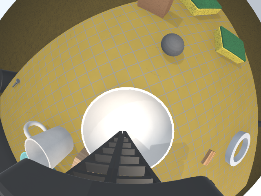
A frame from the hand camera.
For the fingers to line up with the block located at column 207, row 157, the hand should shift 7.7 inches right.
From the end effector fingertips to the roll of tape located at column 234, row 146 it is 11.5 inches.
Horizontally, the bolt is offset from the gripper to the left.
